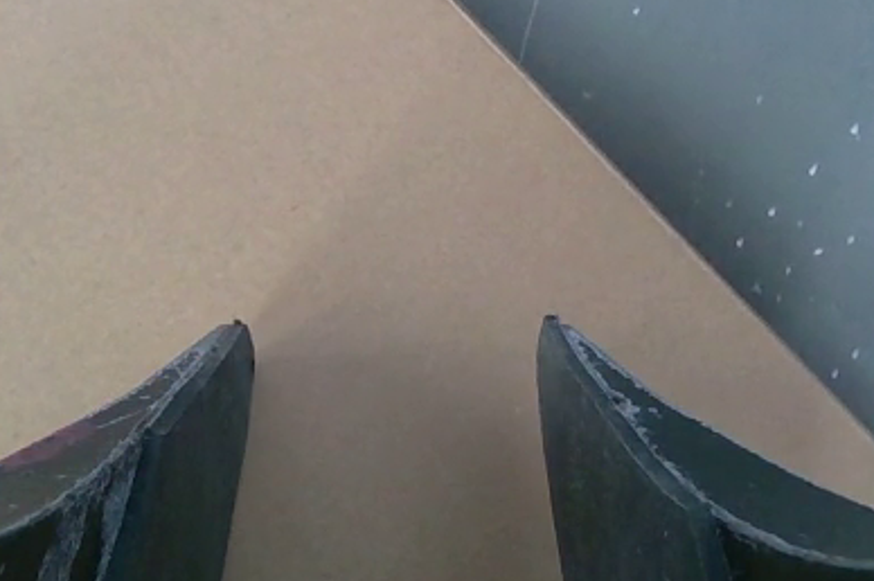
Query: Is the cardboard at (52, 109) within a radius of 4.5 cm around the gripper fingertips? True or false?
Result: False.
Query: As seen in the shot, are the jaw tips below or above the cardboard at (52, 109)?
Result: Below.
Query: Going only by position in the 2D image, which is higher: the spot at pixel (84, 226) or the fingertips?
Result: The spot at pixel (84, 226).
